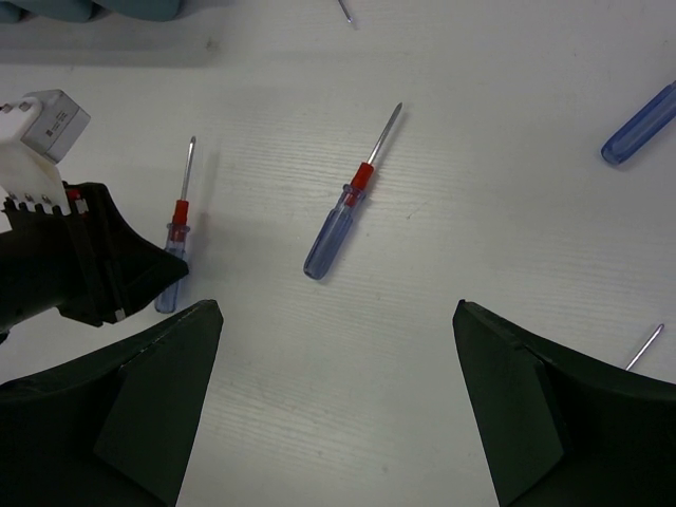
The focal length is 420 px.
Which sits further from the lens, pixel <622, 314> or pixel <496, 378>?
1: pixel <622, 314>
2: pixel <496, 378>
1

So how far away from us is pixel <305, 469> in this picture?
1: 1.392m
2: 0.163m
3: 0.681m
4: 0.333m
4

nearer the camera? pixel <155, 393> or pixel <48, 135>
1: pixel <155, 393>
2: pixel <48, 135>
1

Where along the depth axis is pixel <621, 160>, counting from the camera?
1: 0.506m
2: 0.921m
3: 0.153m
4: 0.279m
4

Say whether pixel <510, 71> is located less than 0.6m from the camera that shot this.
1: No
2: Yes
2

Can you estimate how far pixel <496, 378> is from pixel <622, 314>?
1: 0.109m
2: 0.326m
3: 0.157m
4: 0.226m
4

